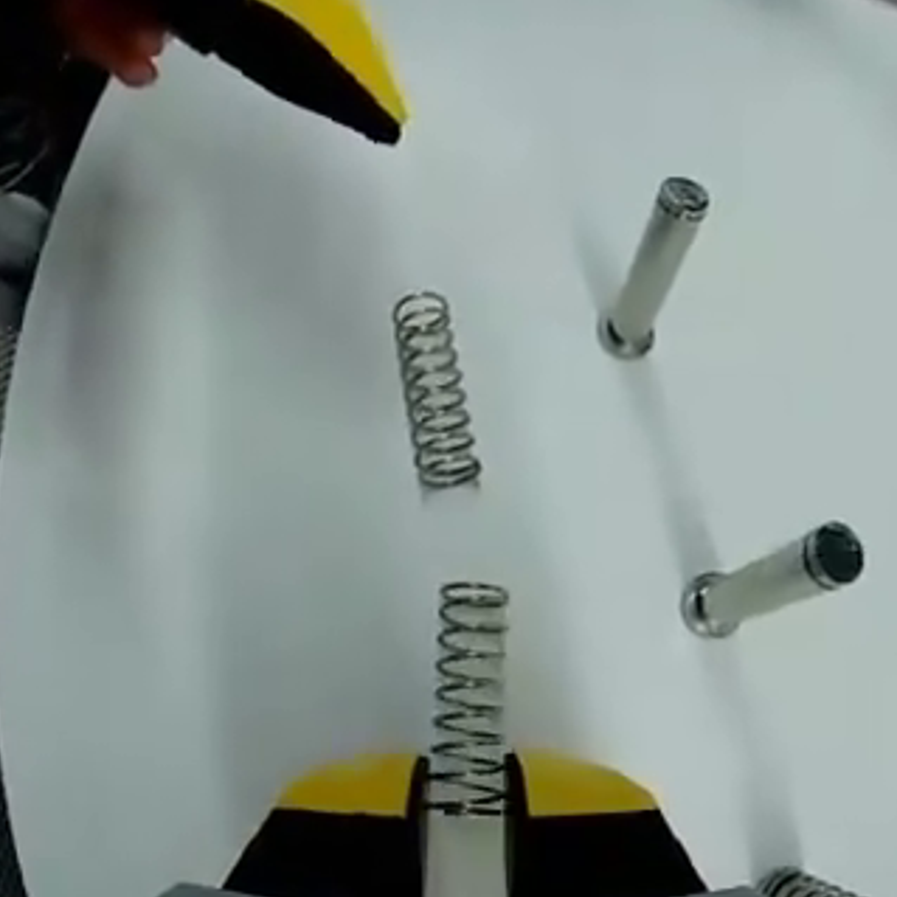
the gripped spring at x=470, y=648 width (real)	1.6 cm
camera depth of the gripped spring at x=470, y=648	13.8 cm
